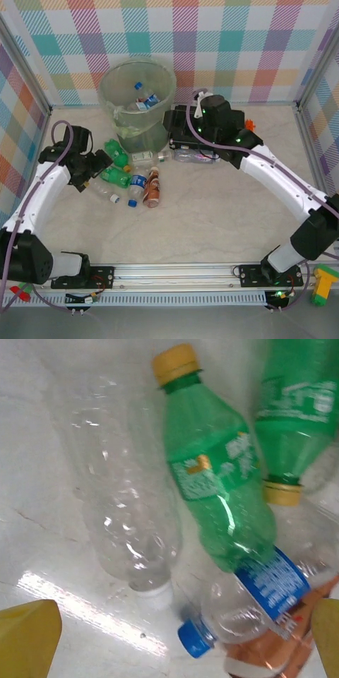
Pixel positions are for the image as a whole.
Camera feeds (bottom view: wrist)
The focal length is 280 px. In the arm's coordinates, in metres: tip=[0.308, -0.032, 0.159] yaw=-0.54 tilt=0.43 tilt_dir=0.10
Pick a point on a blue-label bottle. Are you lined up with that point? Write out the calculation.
Blue-label bottle: pixel (265, 586)
Going straight down, the gripper lands at: (136, 538)
Offset right in the picture: about 0.101 m
Offset up in the picture: about -0.051 m
Picture right, in the arm's axes = (cos(yaw), sin(yaw)) = (cos(-0.54), sin(-0.54)) = (0.858, -0.514)
Picture up, in the arm's axes = (-sin(yaw), cos(yaw)) = (0.514, 0.858)
Move = offset right * picture right + offset up * picture up = 0.101 * (0.858, -0.514) + (-0.051) * (0.514, 0.858) = (0.060, -0.096) m
Goal = tip + move = (0.308, -0.032) + (0.060, -0.096) = (0.368, -0.128) m
Distance to move = sqrt(0.060^2 + (-0.096)^2) = 0.113 m
Lined up (within 0.02 m)? 0.113 >= 0.02, so no
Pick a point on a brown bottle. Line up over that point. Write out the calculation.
Brown bottle: pixel (279, 643)
Going straight down, the gripper lands at: (136, 538)
Offset right in the picture: about 0.119 m
Offset up in the picture: about -0.109 m
Picture right, in the arm's axes = (cos(yaw), sin(yaw)) = (cos(-0.54), sin(-0.54)) = (0.858, -0.514)
Picture up, in the arm's axes = (-sin(yaw), cos(yaw)) = (0.514, 0.858)
Move = offset right * picture right + offset up * picture up = 0.119 * (0.858, -0.514) + (-0.109) * (0.514, 0.858) = (0.046, -0.155) m
Goal = tip + move = (0.308, -0.032) + (0.046, -0.155) = (0.354, -0.187) m
Distance to move = sqrt(0.046^2 + (-0.155)^2) = 0.162 m
Lined up before moving (within 0.02 m)? 0.162 >= 0.02, so no
